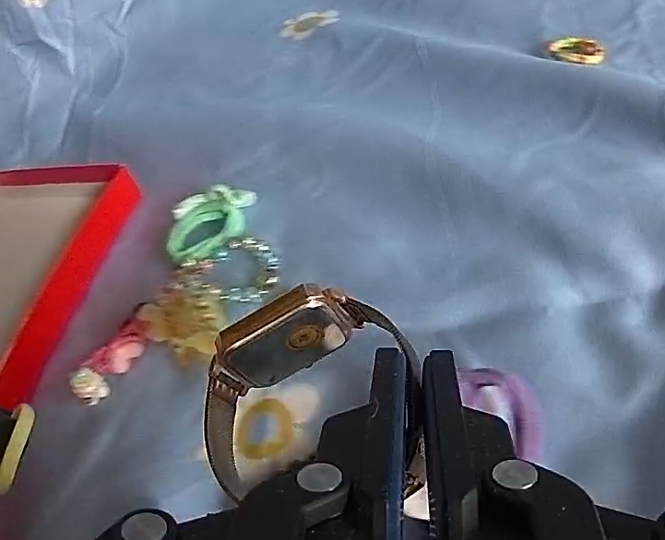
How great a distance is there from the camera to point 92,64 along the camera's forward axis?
0.509m

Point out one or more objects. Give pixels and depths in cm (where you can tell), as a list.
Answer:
- gold wristwatch (284, 337): 13.9 cm
- purple hair tie (509, 400)
- red box (54, 322): 29.3 cm
- small ring (574, 48)

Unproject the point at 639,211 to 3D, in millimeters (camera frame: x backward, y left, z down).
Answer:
(-194, -117, -21)

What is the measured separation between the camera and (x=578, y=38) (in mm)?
279

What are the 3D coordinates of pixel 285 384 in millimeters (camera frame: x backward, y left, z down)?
(-222, 19, 45)

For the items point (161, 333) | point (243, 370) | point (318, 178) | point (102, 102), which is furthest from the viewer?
point (102, 102)

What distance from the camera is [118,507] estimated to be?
0.680ft

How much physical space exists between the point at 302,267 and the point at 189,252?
6.9 cm

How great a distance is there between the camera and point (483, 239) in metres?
0.224

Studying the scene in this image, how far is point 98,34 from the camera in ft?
1.639

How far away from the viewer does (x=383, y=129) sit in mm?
276

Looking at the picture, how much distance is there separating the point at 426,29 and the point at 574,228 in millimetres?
199

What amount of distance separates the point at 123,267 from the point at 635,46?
0.318 metres

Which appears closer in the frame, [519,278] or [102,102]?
[519,278]

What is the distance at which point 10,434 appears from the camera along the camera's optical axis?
0.664ft

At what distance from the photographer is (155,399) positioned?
0.796 feet

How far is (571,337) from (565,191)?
0.204 ft

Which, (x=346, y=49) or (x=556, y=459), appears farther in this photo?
(x=346, y=49)
